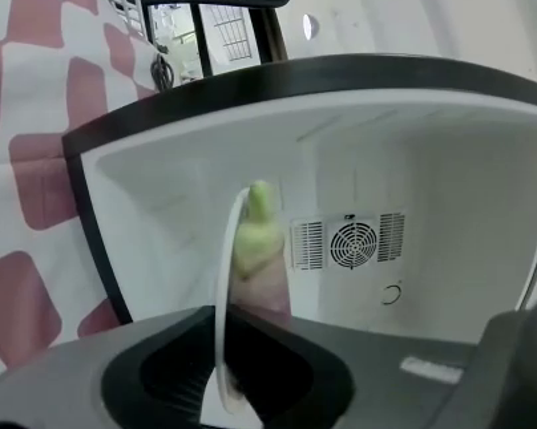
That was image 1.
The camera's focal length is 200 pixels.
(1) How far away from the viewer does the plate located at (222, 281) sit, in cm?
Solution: approx. 9.9 centimeters
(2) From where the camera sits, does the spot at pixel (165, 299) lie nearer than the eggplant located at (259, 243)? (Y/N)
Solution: N
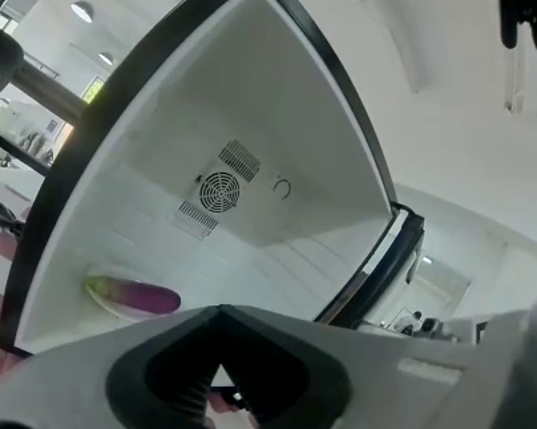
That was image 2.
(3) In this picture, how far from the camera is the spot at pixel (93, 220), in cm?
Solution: approx. 27.0 centimeters
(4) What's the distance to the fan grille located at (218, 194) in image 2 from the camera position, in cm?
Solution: approx. 39.3 centimeters
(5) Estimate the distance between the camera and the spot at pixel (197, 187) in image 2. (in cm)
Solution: approx. 36.5 centimeters
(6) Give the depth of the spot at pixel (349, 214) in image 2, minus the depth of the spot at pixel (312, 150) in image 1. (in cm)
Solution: 9.3 centimeters
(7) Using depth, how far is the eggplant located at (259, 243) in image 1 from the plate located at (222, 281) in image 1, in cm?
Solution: approx. 2.8 centimeters
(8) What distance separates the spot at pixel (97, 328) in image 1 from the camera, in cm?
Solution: approx. 14.9 centimeters
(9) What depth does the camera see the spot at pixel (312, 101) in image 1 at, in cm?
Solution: approx. 10.7 centimeters
